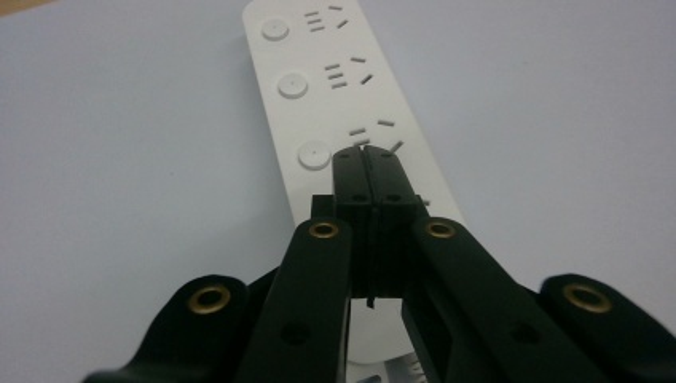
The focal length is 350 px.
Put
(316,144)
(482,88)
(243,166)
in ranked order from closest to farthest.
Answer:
(316,144) → (243,166) → (482,88)

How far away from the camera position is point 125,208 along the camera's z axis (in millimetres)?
186

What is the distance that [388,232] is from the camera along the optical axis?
0.09m

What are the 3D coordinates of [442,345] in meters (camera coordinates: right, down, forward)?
(0.020, 0.030, 0.067)

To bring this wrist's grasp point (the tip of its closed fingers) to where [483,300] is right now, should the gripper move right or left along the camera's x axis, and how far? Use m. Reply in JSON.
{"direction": "right", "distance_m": 0.020}

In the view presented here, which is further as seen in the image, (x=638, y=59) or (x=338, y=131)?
(x=638, y=59)

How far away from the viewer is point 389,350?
11.1cm

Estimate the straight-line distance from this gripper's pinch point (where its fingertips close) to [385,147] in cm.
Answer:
5.9

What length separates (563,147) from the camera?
0.638 feet

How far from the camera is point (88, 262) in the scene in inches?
6.85

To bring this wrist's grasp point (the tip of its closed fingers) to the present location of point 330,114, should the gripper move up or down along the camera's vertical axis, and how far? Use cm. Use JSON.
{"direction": "up", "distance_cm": 3.4}

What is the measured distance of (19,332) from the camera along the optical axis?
0.16 metres

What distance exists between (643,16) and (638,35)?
0.02 m

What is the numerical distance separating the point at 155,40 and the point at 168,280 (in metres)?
0.17

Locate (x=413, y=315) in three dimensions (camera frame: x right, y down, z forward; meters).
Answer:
(0.017, 0.028, 0.079)

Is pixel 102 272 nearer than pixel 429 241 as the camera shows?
No

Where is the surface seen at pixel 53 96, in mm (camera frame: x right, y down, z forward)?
(-185, -62, 223)

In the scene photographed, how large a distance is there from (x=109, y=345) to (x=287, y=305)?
148mm

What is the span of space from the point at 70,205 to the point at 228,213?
89 mm

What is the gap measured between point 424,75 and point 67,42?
9.91 inches

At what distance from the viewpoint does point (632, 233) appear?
6.76 inches

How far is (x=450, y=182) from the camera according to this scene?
0.615ft

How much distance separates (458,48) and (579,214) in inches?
5.02

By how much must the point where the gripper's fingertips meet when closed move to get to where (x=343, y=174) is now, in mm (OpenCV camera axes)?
(-3, 0, -9)

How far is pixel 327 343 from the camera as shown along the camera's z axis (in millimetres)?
50

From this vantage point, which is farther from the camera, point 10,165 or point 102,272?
point 10,165

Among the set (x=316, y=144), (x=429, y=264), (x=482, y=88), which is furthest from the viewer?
(x=482, y=88)
